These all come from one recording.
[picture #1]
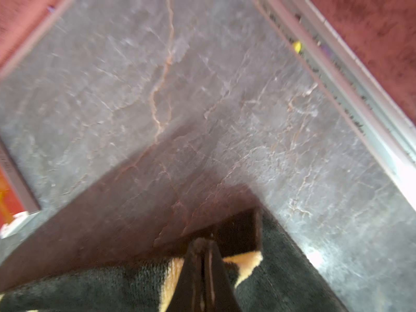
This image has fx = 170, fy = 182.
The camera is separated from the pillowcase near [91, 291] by seven inches.
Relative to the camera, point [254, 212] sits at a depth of seven inches.
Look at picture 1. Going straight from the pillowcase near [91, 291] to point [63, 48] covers ten inches.
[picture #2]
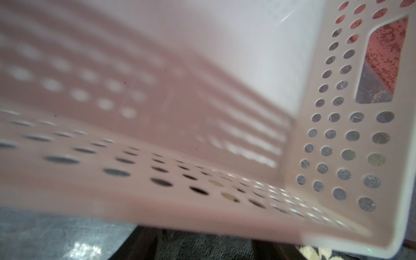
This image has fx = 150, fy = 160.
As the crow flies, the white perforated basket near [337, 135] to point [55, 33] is nine inches.
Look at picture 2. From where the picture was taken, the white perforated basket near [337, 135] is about five inches away.
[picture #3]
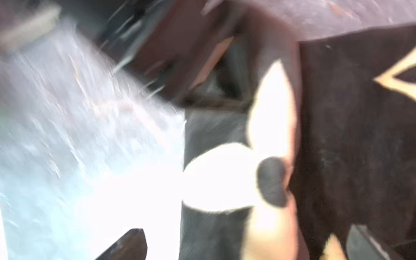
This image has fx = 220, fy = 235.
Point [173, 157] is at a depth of ten inches.
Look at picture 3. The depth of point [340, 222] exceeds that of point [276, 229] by two inches.
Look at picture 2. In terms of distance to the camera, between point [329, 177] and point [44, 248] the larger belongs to point [329, 177].
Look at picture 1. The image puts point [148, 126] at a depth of seven inches.
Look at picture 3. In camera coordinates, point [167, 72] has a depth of four inches.
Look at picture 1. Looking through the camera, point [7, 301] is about seven inches away.
